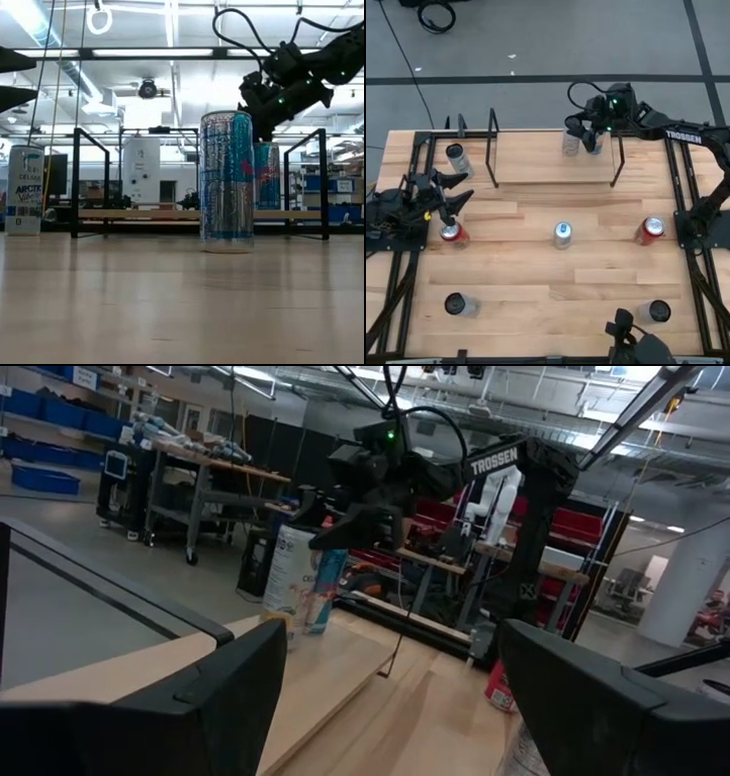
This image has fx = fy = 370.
1. left or right of the jaws: the white can at x=289, y=583
Tell me briefly.
Left.
2. How far in front of the end effector tip, along its axis, is the white can at x=289, y=583? Tell me briefly.
313 mm in the pointing direction.
